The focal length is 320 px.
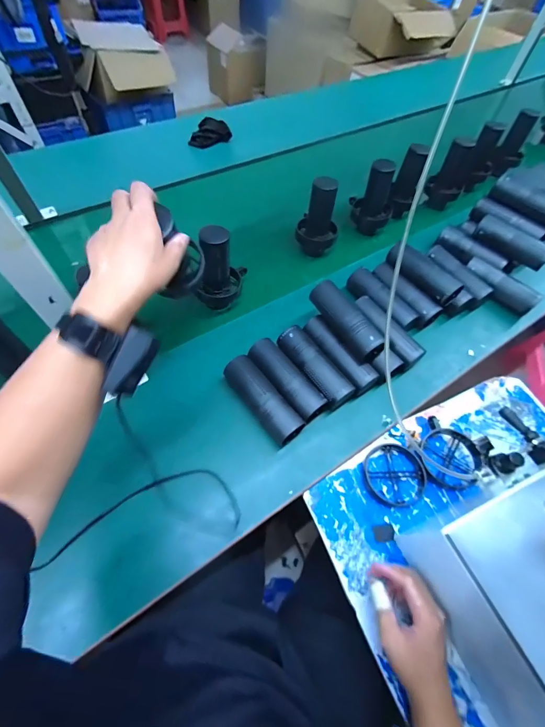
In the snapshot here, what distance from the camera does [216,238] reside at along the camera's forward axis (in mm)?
573

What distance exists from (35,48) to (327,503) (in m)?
2.580

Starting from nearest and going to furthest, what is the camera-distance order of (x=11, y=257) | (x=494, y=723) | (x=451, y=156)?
(x=11, y=257) < (x=494, y=723) < (x=451, y=156)

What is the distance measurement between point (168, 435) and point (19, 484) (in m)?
0.268

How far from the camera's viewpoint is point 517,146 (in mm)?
1007

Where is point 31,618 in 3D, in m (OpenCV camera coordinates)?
(-0.304, 0.323, 0.407)

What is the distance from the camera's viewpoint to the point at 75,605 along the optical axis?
437 millimetres

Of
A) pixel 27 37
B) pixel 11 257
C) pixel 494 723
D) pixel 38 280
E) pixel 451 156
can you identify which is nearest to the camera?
pixel 11 257

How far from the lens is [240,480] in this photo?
1.737 ft

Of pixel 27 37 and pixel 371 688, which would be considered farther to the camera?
pixel 27 37

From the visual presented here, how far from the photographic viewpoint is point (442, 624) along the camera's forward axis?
385mm

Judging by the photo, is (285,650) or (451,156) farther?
(451,156)

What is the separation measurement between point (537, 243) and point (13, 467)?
970 mm

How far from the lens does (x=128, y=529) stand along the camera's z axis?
48.8 centimetres

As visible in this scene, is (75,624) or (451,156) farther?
(451,156)

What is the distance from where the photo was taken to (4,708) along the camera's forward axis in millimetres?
195

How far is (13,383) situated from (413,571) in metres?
0.496

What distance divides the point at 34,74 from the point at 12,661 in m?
2.619

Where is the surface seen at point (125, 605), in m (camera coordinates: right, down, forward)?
(-0.208, 0.342, 0.456)

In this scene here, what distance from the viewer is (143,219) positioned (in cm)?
35.2

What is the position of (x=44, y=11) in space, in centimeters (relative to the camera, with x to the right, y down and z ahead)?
(-99.7, -153.9, 140.9)

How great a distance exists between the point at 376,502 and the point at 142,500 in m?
0.372

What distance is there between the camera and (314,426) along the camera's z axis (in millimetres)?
571
